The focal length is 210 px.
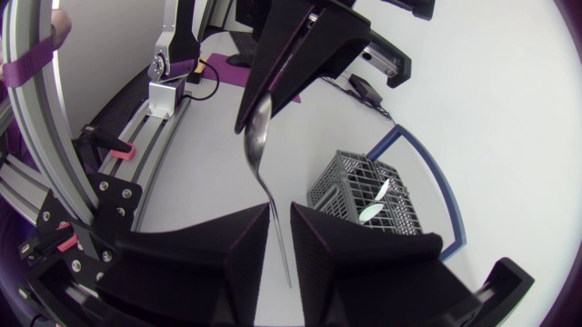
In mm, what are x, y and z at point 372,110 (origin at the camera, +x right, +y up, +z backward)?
(450, 215, -955)

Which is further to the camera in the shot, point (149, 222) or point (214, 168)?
point (214, 168)

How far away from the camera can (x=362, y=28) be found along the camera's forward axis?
0.091 metres

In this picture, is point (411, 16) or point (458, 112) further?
point (411, 16)

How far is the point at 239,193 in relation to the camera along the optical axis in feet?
1.129

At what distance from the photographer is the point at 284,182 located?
0.400m

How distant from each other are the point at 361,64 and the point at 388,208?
1356 millimetres

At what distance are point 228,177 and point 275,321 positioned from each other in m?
0.250

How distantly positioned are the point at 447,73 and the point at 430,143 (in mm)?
336

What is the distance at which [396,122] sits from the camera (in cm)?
95.1

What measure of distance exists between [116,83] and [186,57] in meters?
1.651

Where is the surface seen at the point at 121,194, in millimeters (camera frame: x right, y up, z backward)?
(-210, -54, -206)

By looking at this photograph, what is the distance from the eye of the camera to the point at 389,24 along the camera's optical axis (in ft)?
3.435

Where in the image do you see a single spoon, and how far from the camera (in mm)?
(259,136), 88 mm

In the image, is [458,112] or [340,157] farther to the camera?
[458,112]

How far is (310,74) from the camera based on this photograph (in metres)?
0.091

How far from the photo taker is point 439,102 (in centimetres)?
69.4

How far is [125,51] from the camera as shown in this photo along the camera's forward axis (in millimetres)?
1243
